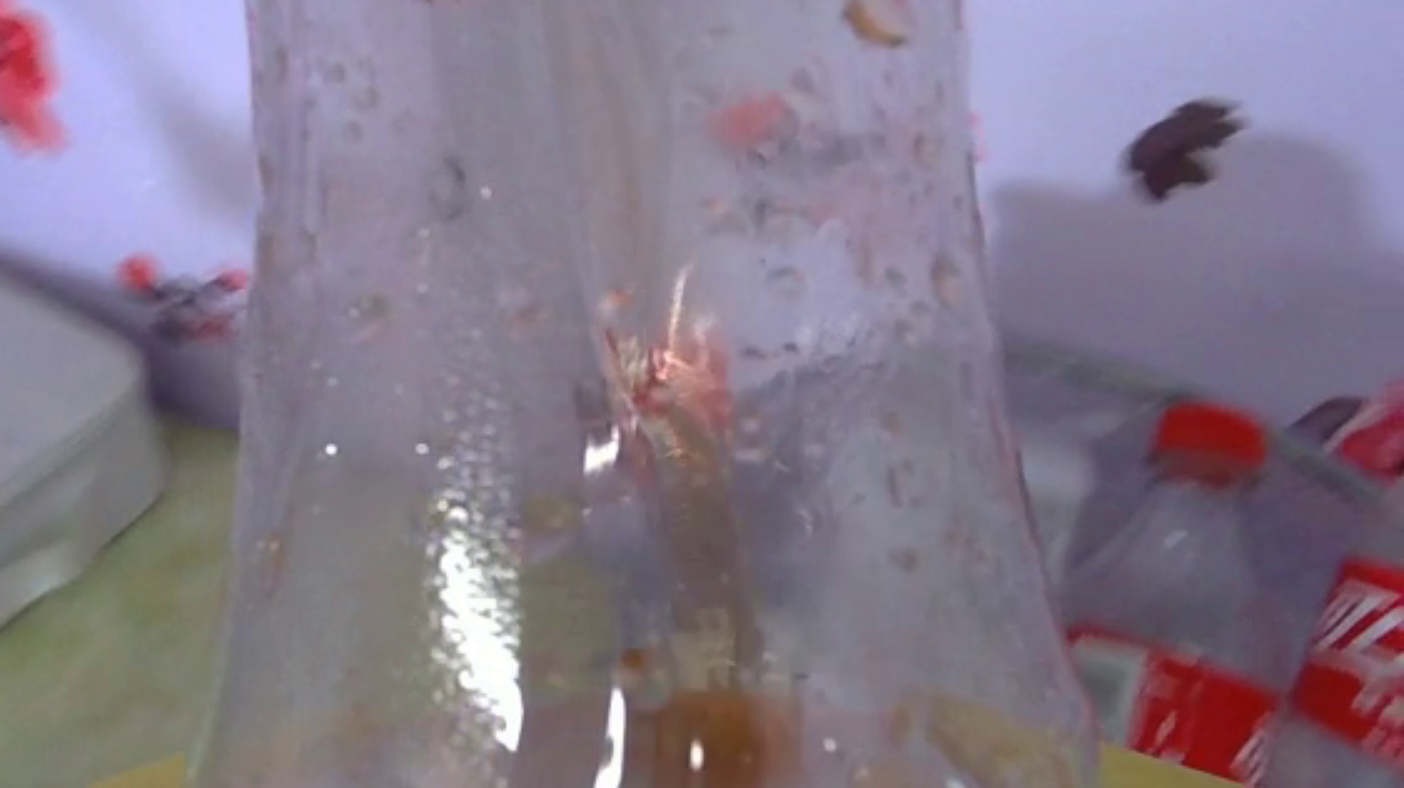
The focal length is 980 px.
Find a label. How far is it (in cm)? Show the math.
Pixel: (1350, 682)
Opposite edges: (1349, 562), (1349, 741)
Size in pixels = 741 − 562 = 179 px
Real size ≈ 4.9 cm
Depth = focal length × real size ÷ size in pixels = 980 × 4.9 ÷ 179 = 26.8 cm
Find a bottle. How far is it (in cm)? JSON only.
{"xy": [1185, 654], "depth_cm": 26.8}
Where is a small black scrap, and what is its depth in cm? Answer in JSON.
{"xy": [1168, 158], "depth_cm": 36.5}
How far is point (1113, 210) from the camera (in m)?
0.38
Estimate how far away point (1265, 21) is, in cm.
32.8
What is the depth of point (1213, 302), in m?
0.39
